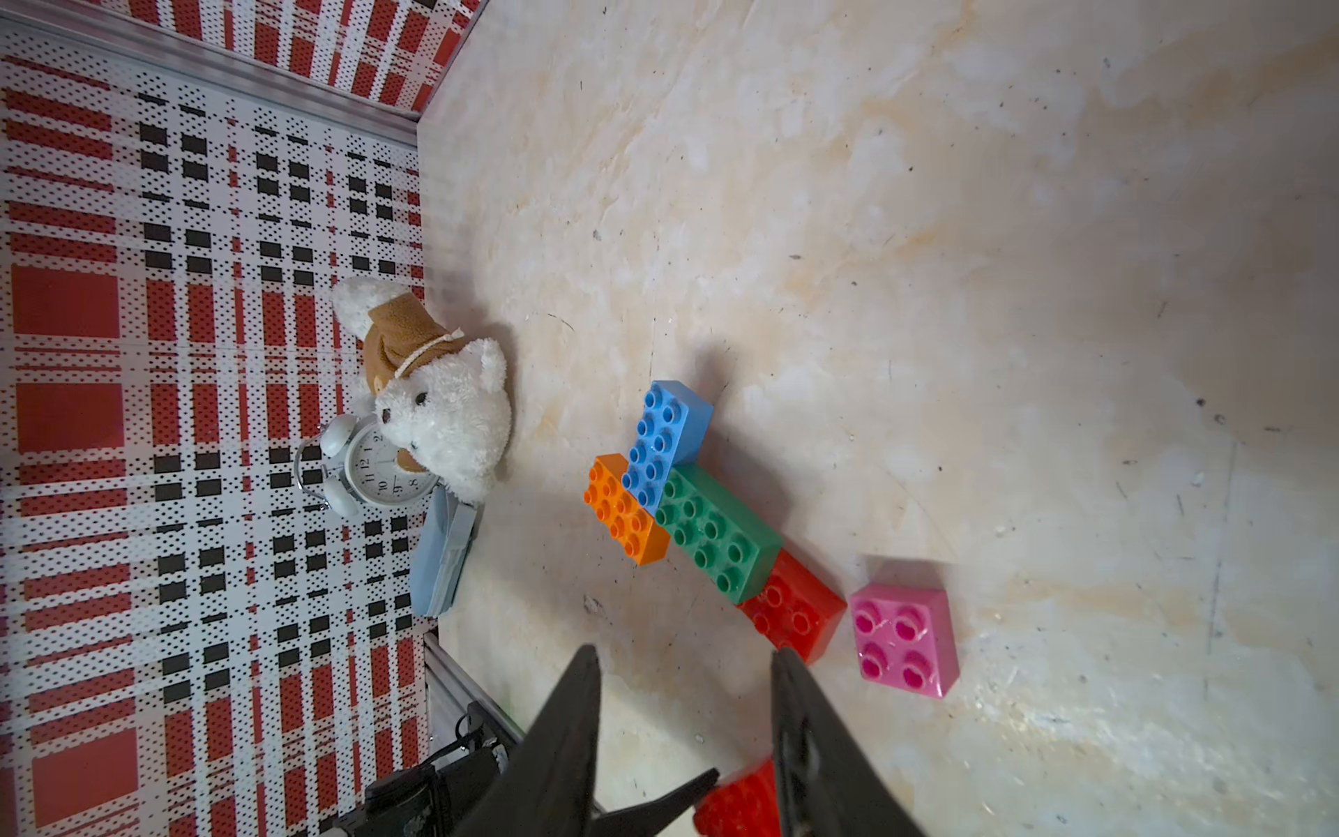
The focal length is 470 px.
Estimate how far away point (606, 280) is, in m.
0.350
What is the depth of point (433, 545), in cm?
56.7
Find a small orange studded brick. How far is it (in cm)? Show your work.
Location: (634, 530)
Opposite edges: (595, 462), (651, 562)
Apparent span = √((651 - 595)² + (562 - 462)²) = 115 px
Real span ≈ 6.8 cm
Distance = focal length · real span / apparent span = 470 · 6.8 / 115 = 27.8 cm
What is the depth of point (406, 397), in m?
0.433
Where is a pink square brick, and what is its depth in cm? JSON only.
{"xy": [899, 617], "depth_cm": 17.8}
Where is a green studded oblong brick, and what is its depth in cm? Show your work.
Location: (732, 545)
Opposite edges: (664, 488), (767, 578)
Apparent span = √((767 - 664)² + (578 - 488)²) = 137 px
Real span ≈ 6.6 cm
Distance = focal length · real span / apparent span = 470 · 6.6 / 137 = 22.6 cm
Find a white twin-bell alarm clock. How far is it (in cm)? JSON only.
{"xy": [365, 478], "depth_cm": 55.7}
